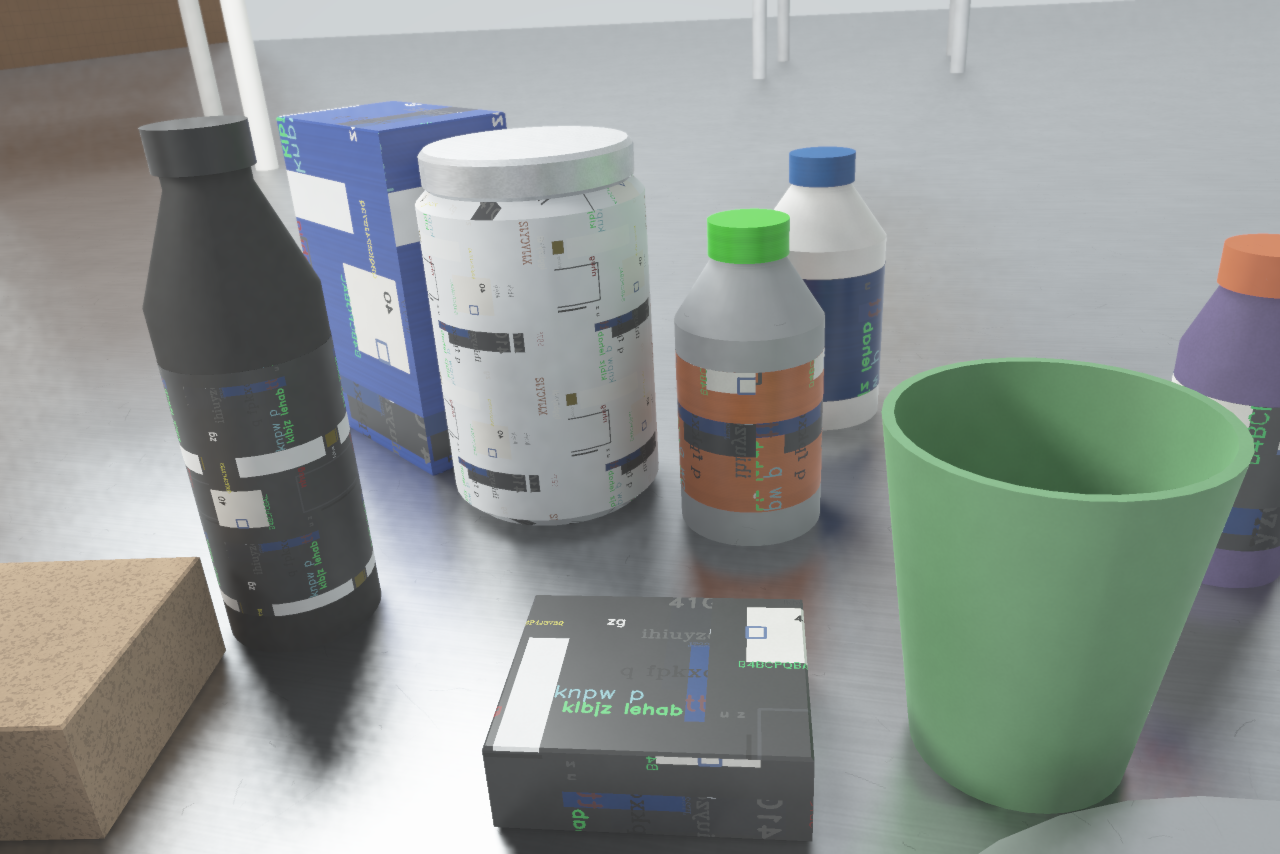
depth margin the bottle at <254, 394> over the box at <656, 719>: 4.3 cm.
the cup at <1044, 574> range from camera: 21.7 cm.
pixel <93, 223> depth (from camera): 101.7 cm.
